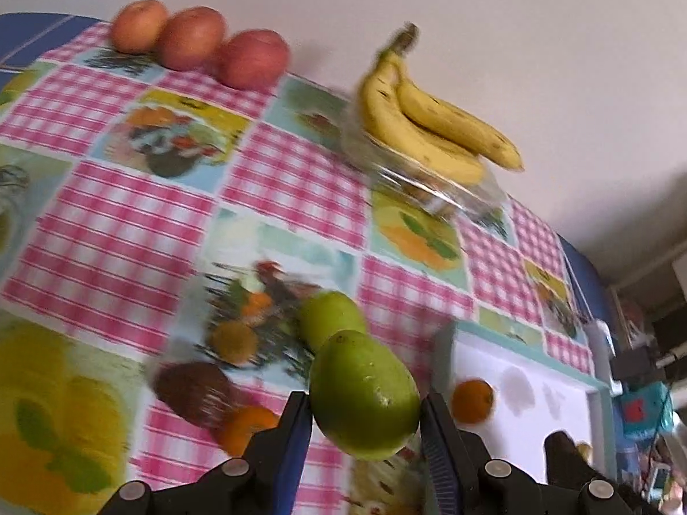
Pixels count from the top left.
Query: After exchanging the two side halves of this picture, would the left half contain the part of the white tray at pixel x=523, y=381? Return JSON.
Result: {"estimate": "yes"}
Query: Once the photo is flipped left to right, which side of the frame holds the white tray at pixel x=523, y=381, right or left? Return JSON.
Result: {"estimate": "left"}
